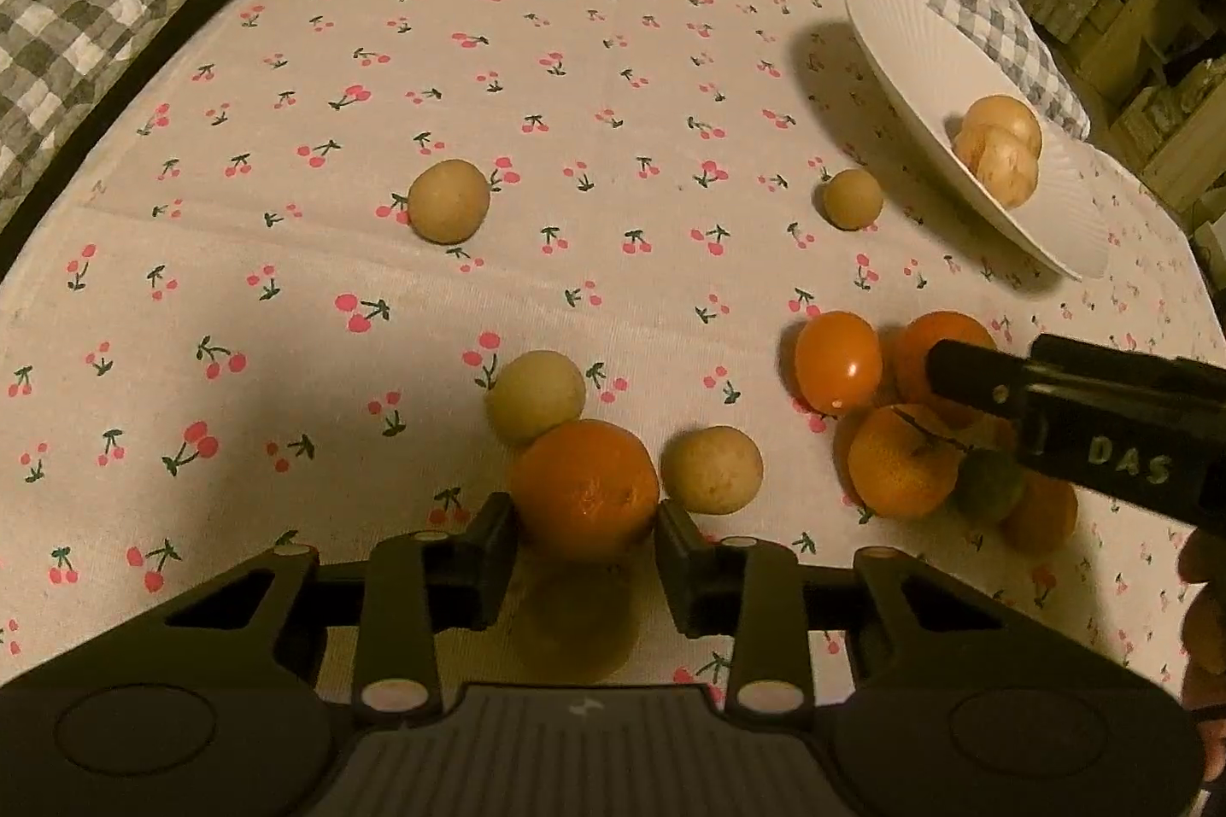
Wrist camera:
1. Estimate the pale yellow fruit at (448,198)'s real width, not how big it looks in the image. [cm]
2.9 cm
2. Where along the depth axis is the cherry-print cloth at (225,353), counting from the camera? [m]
0.174 m
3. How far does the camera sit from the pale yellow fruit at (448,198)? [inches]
7.7 in
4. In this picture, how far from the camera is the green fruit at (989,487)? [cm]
19.1 cm
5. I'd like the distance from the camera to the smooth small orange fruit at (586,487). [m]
0.141 m
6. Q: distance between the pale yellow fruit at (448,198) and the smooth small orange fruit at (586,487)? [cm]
10.6 cm
